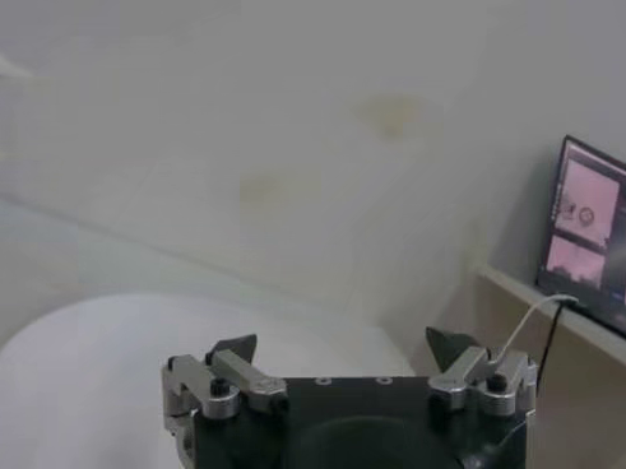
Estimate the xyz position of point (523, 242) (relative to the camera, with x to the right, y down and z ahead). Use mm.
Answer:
(381, 15, 747)

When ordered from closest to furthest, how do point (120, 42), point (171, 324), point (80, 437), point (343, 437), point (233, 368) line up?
point (343, 437)
point (233, 368)
point (80, 437)
point (171, 324)
point (120, 42)

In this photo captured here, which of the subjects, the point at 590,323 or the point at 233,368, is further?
the point at 590,323

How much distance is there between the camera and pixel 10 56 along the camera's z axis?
567mm

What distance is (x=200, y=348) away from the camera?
40.6 cm

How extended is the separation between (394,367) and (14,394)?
1.443 feet

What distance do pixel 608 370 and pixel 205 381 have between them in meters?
0.932

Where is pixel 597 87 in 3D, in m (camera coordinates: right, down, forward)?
(0.493, -0.255, 0.712)

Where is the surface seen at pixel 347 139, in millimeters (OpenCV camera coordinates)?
(54, -148, 659)

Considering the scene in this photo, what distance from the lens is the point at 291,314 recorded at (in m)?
0.600

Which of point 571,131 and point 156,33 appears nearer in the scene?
point 156,33

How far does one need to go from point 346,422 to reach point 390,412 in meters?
0.018

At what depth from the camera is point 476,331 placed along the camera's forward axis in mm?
765

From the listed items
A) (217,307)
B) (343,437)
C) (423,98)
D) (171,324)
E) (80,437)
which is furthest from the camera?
(423,98)

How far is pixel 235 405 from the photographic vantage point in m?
0.145

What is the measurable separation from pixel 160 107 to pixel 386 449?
0.594m

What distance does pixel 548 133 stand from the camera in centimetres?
71.4

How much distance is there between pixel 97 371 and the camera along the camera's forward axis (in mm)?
318

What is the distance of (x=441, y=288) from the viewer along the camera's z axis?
2.418 ft

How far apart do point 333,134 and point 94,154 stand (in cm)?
34.7

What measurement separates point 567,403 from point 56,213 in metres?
0.973

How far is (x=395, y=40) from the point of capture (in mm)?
642

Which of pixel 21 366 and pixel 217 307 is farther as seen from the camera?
pixel 217 307
